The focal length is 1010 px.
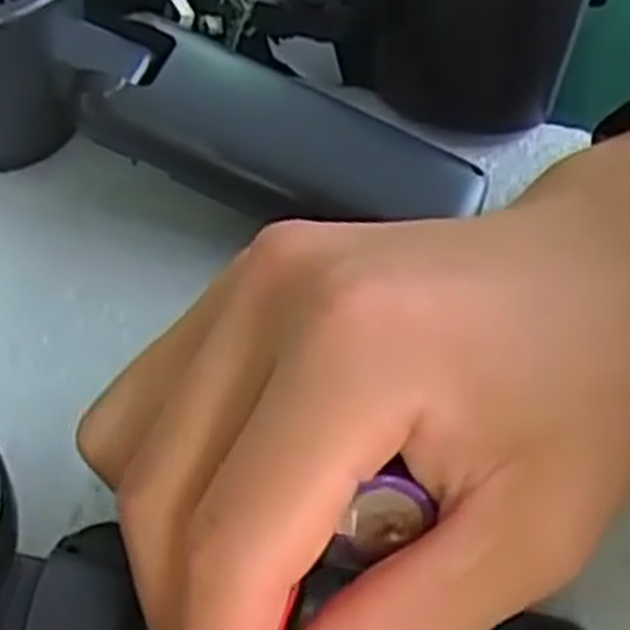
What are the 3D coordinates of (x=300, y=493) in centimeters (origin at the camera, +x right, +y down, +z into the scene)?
(-0.2, 2.6, 14.7)

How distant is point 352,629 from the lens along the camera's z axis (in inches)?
6.24

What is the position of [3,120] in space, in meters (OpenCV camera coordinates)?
(-0.081, -0.050, 0.261)

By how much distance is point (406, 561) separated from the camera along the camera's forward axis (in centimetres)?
16.2

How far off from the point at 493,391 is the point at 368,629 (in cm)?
4.3

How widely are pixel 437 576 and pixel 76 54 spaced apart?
166 millimetres

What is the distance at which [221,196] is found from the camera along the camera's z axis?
25.3cm

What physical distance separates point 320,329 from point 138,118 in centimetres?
12.3

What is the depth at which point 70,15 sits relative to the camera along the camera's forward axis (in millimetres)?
257

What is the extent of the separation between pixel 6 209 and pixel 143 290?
1.95 inches

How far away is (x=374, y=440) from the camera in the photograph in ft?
0.489

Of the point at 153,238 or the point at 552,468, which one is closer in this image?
the point at 552,468

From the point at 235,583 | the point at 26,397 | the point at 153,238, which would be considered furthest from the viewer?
the point at 153,238

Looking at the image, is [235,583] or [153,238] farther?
[153,238]

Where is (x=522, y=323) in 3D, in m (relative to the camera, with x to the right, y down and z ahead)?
(0.033, 0.001, 0.162)

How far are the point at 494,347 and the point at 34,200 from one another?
163 millimetres

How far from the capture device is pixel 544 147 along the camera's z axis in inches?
11.56

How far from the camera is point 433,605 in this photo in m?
0.158

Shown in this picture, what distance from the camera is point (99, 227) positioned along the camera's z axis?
0.270 metres

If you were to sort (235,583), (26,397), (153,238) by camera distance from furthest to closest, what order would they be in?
(153,238)
(26,397)
(235,583)

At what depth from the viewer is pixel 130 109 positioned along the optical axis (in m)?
0.250

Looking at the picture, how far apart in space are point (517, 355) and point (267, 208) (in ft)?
0.359
